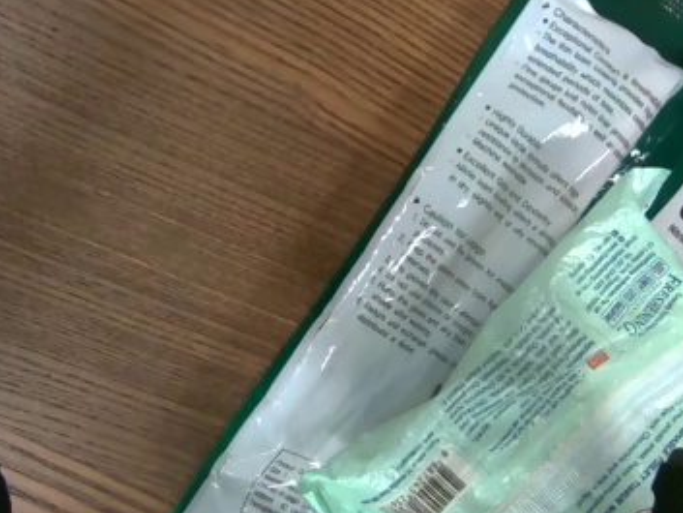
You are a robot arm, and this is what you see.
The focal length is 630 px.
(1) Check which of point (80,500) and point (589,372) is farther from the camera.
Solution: point (80,500)
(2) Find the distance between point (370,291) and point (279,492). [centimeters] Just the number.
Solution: 6.3
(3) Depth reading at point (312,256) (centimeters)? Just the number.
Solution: 19.2
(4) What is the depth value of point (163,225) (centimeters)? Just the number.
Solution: 18.5
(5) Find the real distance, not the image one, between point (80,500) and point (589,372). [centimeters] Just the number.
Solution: 15.2
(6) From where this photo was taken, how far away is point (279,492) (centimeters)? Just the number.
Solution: 17.8
